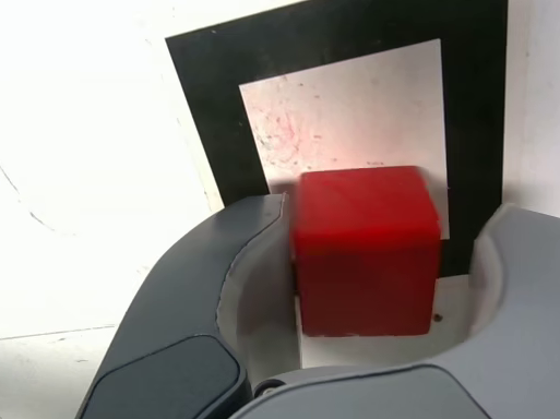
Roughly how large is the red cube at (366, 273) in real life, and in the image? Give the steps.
Actual span ≈ 5.4 cm
Edge pixels: (366, 168), (366, 335)
Span in the image = 335 - 168 = 167 px
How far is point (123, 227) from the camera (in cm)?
16.7
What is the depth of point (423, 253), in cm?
11.2
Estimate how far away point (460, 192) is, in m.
0.15
